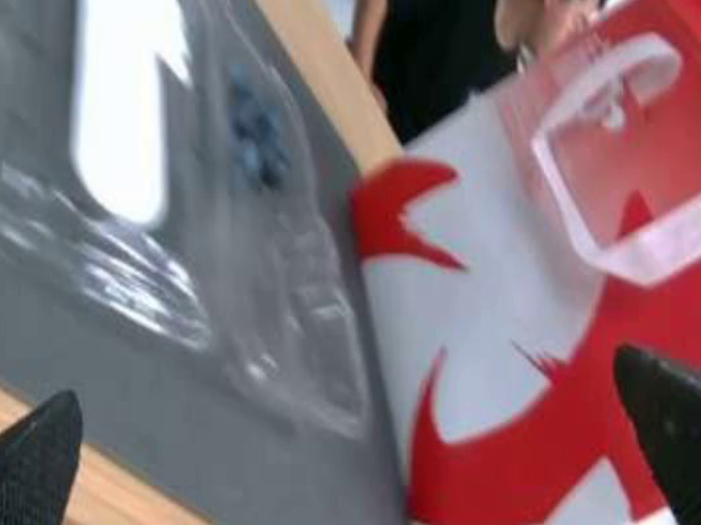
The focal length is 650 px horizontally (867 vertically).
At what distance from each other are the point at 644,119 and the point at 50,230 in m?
0.34

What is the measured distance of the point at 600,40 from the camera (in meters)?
0.46

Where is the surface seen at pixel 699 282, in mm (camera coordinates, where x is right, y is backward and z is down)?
(189, -367, 10)

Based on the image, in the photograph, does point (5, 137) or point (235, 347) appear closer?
point (5, 137)

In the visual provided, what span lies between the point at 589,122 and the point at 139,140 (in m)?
0.28

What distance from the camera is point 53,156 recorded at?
0.22 meters

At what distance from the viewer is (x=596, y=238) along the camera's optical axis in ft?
1.31

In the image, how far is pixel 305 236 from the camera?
1.384 feet

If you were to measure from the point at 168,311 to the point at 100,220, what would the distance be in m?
0.04

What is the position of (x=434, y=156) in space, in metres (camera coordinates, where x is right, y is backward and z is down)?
(0.064, -0.499, -0.058)

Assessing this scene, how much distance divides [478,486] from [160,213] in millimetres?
231

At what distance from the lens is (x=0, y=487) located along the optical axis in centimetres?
8.5

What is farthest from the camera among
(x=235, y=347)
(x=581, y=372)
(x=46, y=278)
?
(x=581, y=372)

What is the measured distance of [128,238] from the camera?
0.24 m

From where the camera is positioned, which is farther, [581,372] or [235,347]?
[581,372]

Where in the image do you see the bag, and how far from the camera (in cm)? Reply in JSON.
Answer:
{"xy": [606, 288], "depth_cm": 39.1}

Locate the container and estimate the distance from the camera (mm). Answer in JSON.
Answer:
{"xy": [185, 184], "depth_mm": 302}

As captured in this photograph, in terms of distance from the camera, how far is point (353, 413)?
1.271ft

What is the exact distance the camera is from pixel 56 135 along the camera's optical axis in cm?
22.8
